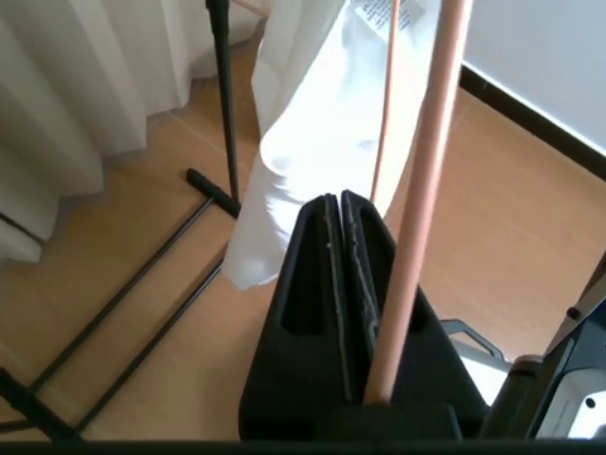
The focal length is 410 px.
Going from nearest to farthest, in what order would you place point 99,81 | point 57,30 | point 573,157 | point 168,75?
point 57,30 → point 99,81 → point 168,75 → point 573,157

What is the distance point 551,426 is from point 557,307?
1.18m

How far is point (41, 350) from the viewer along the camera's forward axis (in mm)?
1115

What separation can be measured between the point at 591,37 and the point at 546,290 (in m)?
0.79

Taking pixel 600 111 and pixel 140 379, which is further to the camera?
pixel 600 111

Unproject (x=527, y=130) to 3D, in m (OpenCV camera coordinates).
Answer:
(0.863, -0.373, 1.565)

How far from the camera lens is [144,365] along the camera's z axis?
1132 millimetres

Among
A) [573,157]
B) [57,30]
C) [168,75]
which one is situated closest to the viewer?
[57,30]

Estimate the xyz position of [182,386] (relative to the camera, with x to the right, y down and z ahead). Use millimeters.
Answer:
(-330, 434, 1121)

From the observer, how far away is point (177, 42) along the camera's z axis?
117.0cm

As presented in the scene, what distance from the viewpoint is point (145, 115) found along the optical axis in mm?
1326

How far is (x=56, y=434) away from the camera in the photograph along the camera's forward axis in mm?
1020

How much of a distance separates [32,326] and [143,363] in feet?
1.07

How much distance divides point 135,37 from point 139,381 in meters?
0.91

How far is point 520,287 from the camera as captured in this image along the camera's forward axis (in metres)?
1.33

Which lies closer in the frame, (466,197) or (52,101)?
(52,101)

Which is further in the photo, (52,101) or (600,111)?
(600,111)

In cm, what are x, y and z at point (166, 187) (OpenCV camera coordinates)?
(-44.2, -12.9, 132.7)

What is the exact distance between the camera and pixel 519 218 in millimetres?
1428

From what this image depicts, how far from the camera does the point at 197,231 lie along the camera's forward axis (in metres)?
1.29

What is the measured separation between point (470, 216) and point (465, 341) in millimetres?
540

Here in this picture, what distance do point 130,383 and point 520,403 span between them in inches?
40.44

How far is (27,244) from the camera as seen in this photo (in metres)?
1.11
